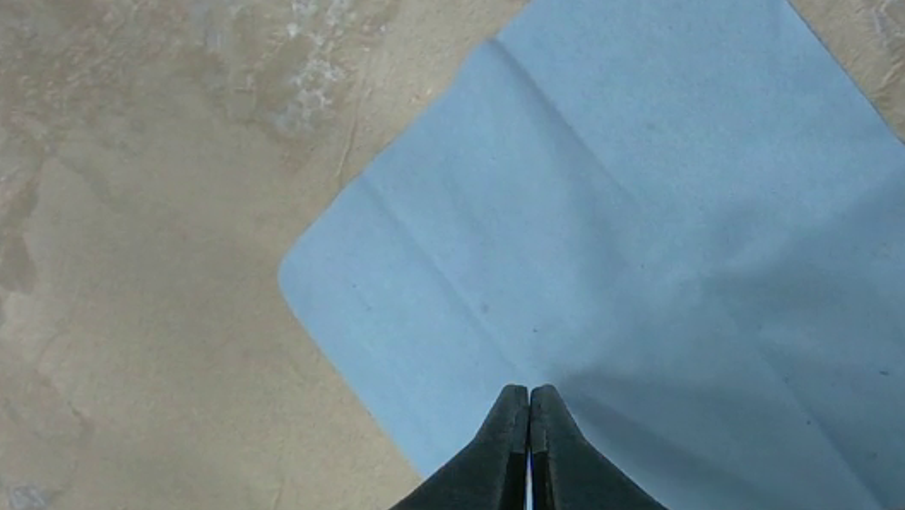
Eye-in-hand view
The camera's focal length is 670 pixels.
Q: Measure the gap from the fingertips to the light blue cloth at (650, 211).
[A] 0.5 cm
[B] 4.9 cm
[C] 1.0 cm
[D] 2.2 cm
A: [B] 4.9 cm
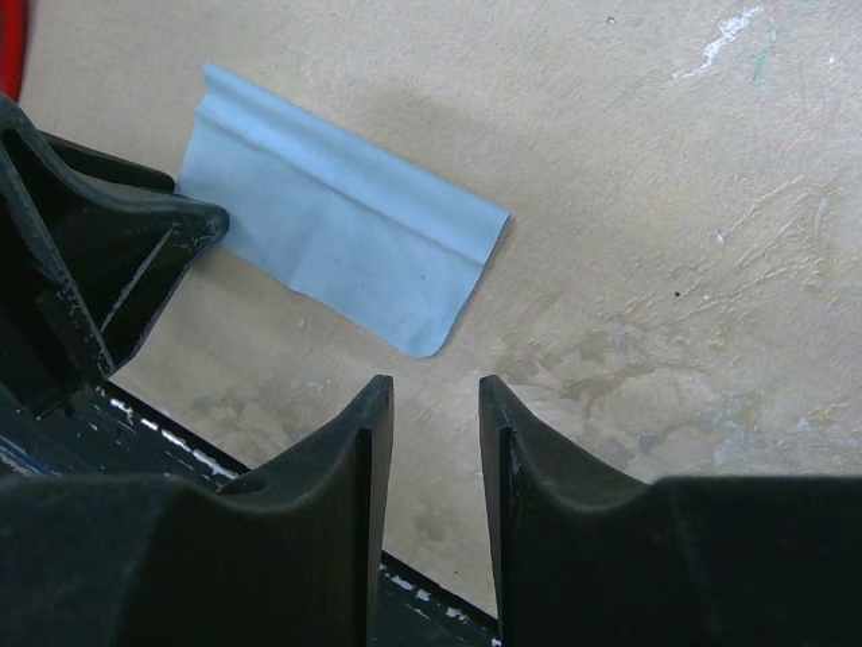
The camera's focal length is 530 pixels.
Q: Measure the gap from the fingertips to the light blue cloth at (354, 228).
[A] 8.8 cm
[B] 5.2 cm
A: [A] 8.8 cm
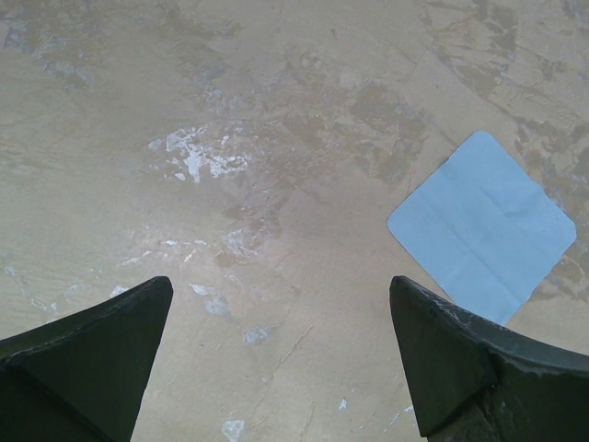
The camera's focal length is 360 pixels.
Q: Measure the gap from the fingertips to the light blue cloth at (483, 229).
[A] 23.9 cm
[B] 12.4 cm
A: [A] 23.9 cm
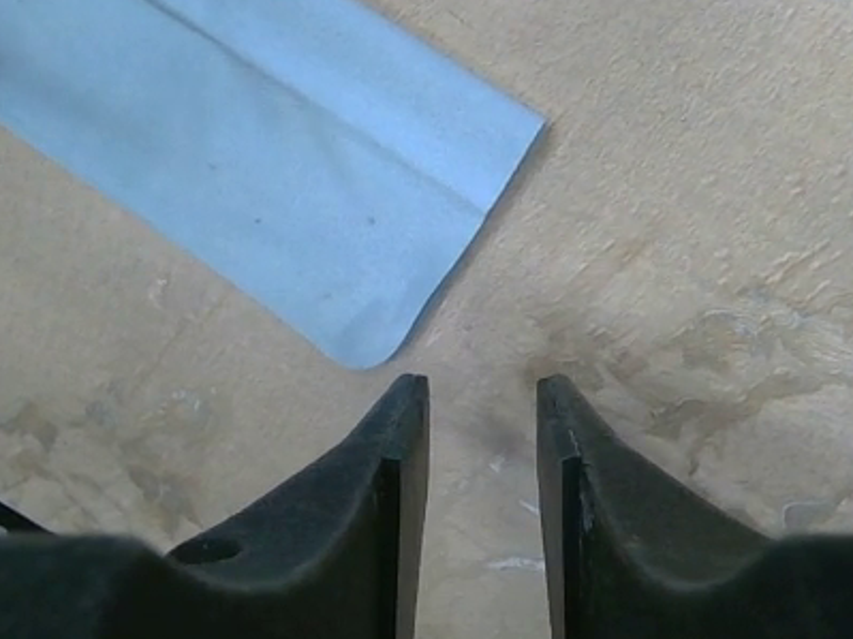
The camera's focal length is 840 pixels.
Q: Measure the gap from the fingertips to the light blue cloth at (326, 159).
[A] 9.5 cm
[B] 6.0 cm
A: [B] 6.0 cm
